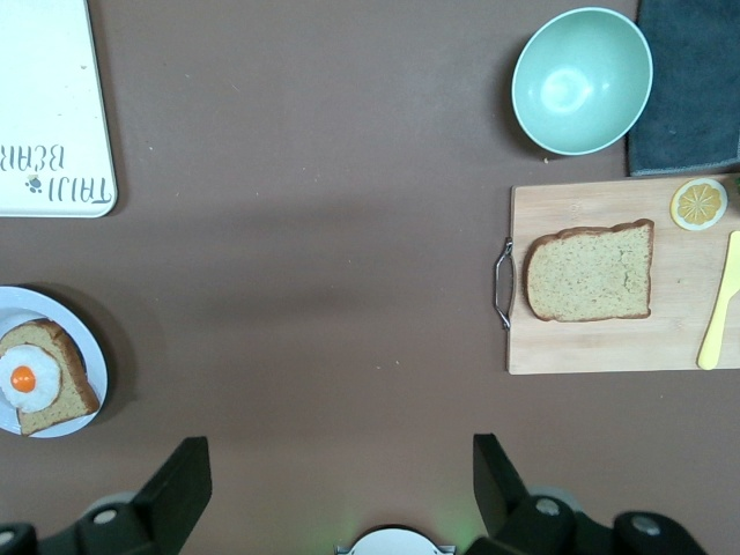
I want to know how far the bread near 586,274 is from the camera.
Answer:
50.9cm
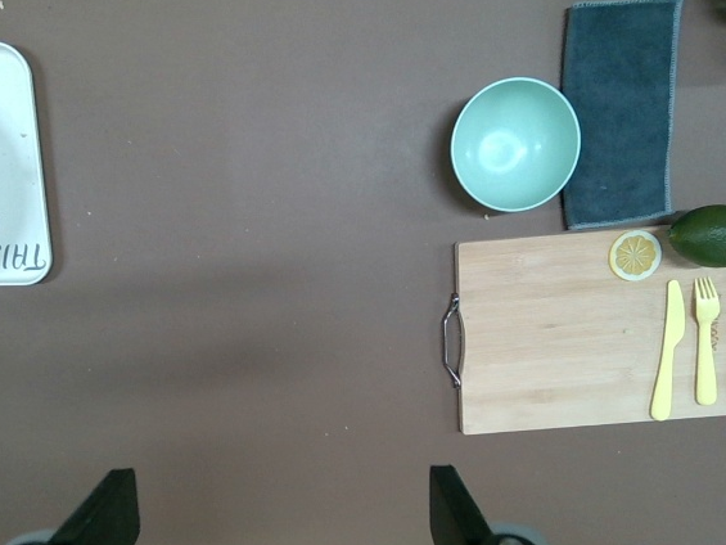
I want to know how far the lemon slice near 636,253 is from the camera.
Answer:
56.4cm
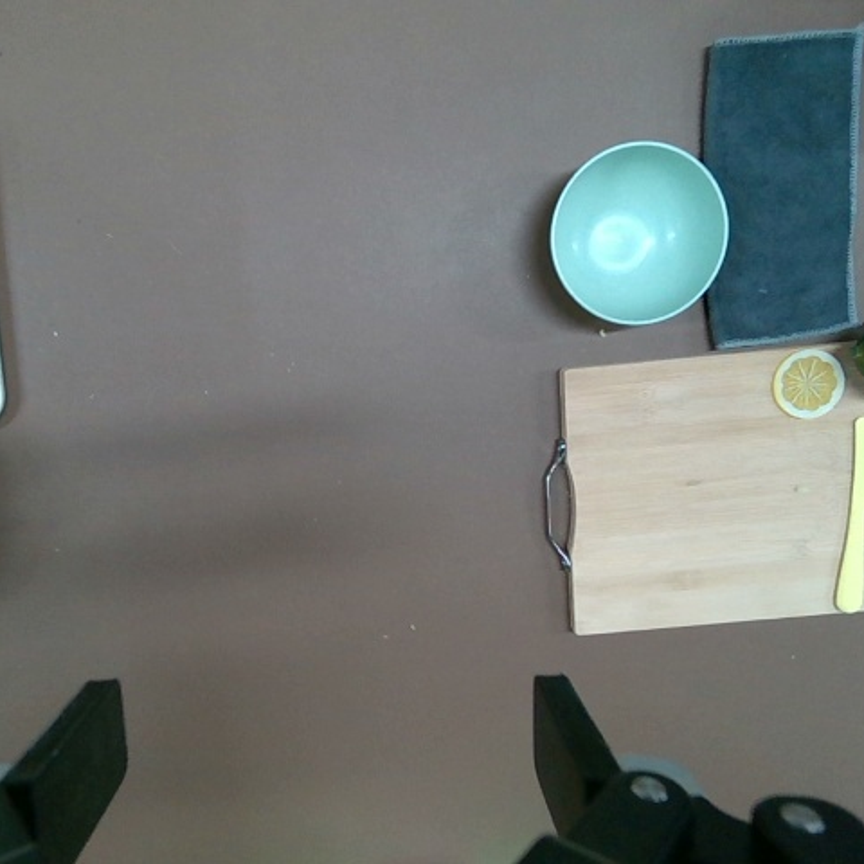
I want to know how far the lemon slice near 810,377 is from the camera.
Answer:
57.1cm
